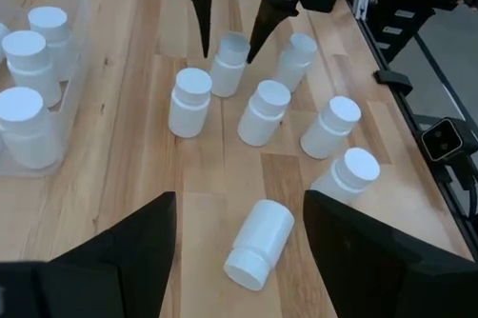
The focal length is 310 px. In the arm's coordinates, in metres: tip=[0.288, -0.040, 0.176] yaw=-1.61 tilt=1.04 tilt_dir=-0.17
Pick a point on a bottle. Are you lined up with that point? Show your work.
Bottle: at (268, 100)
Where the gripper would land if lowered straight down: (180, 313)
Gap right in the image ≈ 0.065 m
Gap up in the image ≈ 0.178 m
Image right, in the arm's axes = (cos(yaw), sin(yaw)) = (cos(-1.61), sin(-1.61)) = (-0.039, -0.999)
Image up, in the arm's axes = (-sin(yaw), cos(yaw)) = (0.999, -0.039)
Move = gap right * image right + gap up * image up = 0.065 * (-0.039, -0.999) + 0.178 * (0.999, -0.039) = (0.175, -0.072) m
New position = tip + move = (0.288, -0.040) + (0.175, -0.072) = (0.463, -0.112) m
Length of the move = sqrt(0.175^2 + (-0.072)^2) = 0.189 m
Lined up (within 0.02 m)? 0.189 >= 0.02, so no
